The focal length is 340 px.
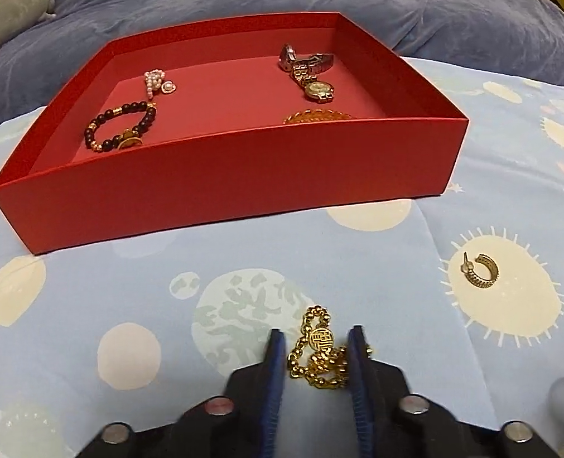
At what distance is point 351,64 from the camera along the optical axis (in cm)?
29.2

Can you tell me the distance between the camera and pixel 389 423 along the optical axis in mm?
69

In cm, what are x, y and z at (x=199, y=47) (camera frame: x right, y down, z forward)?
(-8.7, -18.5, 31.1)

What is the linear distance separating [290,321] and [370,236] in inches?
2.30

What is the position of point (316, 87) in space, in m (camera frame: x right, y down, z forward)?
(0.025, -0.112, 0.256)

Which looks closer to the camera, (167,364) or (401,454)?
(401,454)

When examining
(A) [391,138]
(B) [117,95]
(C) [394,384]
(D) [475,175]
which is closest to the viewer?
(C) [394,384]

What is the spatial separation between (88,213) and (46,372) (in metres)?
0.08

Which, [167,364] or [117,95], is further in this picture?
[117,95]

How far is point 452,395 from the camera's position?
0.349 ft

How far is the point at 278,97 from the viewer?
0.862ft

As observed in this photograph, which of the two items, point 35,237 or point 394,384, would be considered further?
point 35,237

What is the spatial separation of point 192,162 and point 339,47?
0.25 meters

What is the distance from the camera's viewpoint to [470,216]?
169mm

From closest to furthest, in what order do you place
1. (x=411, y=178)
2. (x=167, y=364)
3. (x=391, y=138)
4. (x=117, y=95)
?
(x=167, y=364), (x=391, y=138), (x=411, y=178), (x=117, y=95)

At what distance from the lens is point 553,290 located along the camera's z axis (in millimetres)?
133

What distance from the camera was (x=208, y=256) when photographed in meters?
0.16

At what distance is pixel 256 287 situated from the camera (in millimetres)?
144

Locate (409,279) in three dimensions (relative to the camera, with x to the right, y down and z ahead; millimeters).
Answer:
(56, 22, 144)

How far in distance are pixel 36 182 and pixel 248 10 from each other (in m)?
0.68

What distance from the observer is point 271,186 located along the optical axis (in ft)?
0.52

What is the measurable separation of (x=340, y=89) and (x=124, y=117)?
0.593ft

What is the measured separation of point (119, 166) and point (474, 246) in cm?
17.0
